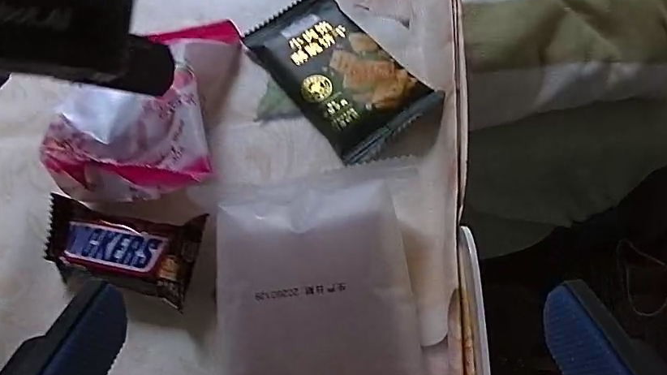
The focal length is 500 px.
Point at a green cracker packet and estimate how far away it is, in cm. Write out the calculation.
Location: (343, 86)
Opposite edges: (299, 109), (375, 41)
Size in pixels = sqrt((375 - 299)^2 + (109 - 41)^2) = 102 px
Physical size ≈ 4.8 cm
Depth = focal length * physical size / size in pixels = 500 * 4.8 / 102 = 23.5 cm
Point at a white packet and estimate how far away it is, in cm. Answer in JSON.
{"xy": [323, 321], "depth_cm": 14.7}
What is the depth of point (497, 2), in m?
0.42
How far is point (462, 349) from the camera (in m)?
0.14
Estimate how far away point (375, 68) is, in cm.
22.2
